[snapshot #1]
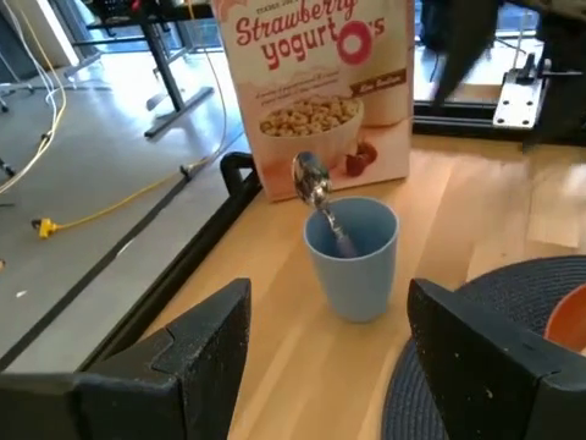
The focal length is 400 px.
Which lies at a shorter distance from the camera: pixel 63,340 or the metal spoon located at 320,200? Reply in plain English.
Should be the metal spoon located at 320,200.
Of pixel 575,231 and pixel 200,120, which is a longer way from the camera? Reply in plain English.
Pixel 200,120, it's more distant.
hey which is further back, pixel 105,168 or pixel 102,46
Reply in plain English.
Farther: pixel 102,46
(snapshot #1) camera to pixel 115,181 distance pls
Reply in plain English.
Around 2.4 metres.
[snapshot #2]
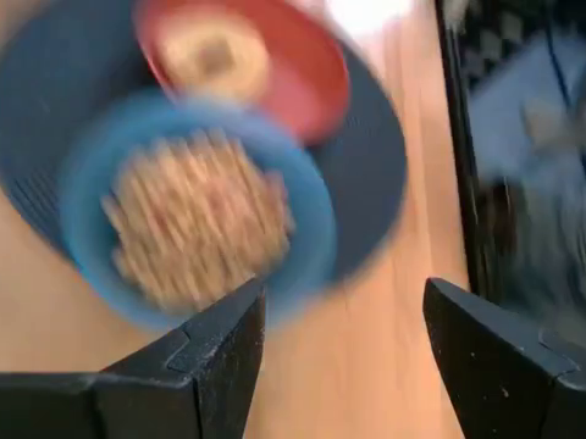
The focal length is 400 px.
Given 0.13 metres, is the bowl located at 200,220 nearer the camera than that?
no
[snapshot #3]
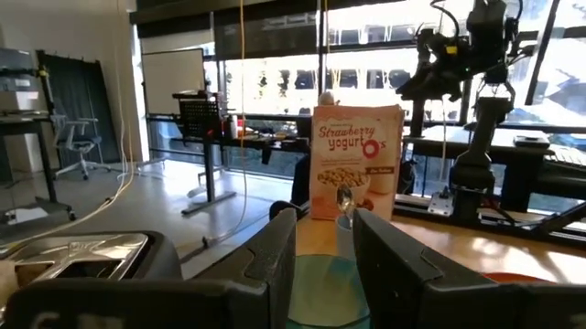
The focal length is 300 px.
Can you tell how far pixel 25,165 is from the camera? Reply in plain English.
I'd estimate 3.7 metres.
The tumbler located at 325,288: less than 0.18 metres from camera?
no
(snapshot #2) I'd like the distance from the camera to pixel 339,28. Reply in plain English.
0.5 metres.
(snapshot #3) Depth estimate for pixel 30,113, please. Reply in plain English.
Looks like 2.4 metres.
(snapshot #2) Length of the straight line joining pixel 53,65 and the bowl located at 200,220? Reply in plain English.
Somewhere around 0.2 metres.
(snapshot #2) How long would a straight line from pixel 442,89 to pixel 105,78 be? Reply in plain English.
Estimated: 0.4 metres.
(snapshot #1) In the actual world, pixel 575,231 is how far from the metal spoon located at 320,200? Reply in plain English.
The distance is about 0.3 metres.
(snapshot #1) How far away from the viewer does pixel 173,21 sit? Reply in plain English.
It's 2.1 metres away.
